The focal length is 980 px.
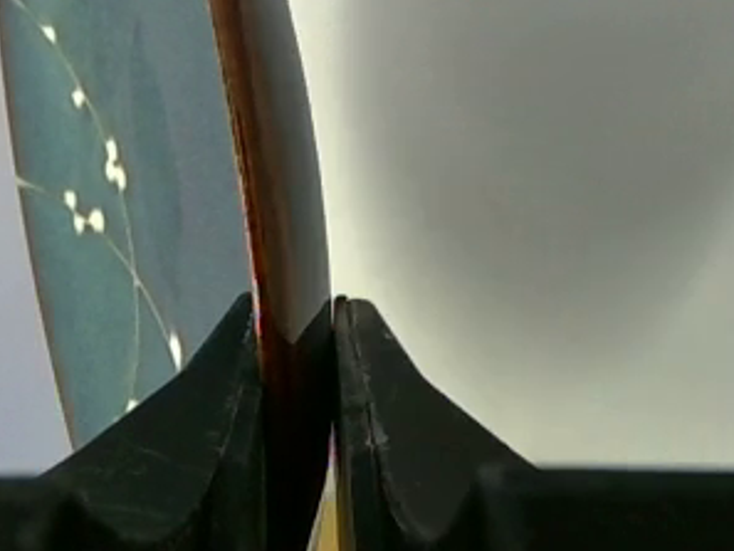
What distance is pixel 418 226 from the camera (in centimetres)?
28.7

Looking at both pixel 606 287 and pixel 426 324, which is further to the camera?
pixel 426 324

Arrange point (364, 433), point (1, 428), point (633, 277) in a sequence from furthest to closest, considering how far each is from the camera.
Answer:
point (1, 428) → point (633, 277) → point (364, 433)

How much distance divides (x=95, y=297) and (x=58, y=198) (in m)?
0.033

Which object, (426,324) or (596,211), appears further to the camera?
(426,324)

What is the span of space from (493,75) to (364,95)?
6.6 centimetres

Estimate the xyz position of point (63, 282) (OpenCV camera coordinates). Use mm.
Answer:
(-88, 2, 279)

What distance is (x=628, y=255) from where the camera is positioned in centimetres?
21.5

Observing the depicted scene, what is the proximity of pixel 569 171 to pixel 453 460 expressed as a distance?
0.152 m

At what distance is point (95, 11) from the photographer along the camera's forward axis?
0.721 feet

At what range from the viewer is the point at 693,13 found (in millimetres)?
190

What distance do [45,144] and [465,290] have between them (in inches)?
4.97

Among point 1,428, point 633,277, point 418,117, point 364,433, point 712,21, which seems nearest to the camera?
point 364,433

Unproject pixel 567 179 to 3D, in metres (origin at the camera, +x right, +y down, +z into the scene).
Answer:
(0.046, -0.023, 0.229)

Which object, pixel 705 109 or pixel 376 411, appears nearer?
pixel 376 411

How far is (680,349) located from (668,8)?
0.069 metres

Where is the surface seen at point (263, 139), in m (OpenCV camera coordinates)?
(-0.011, -0.015, 0.105)

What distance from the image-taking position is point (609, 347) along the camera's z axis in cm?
22.5

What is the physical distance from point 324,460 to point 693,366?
114 millimetres

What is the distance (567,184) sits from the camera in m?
0.229

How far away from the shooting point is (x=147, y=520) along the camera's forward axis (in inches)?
2.64

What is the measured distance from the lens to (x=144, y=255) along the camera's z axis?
235 millimetres

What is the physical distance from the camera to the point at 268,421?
0.350ft
